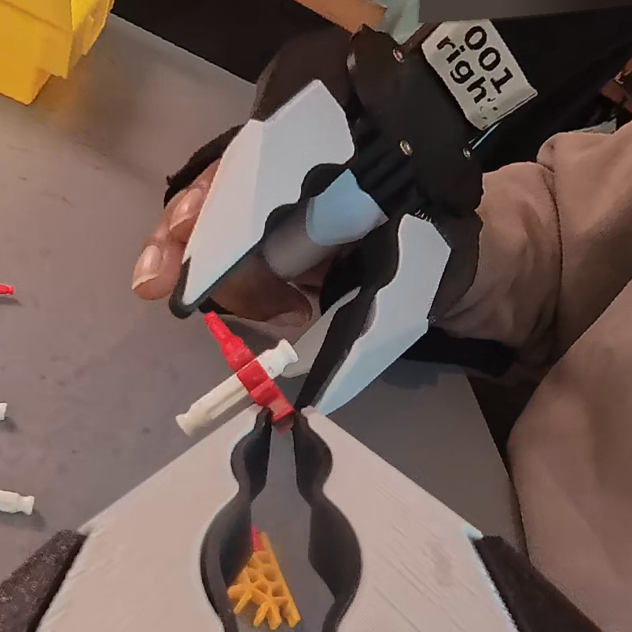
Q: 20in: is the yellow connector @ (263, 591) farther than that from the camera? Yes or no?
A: no
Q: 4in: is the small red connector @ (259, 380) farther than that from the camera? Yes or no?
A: yes
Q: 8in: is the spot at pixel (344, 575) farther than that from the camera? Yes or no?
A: no
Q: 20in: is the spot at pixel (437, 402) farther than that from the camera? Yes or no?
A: no
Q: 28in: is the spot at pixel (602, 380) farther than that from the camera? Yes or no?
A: no
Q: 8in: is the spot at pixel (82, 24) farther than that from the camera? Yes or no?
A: yes
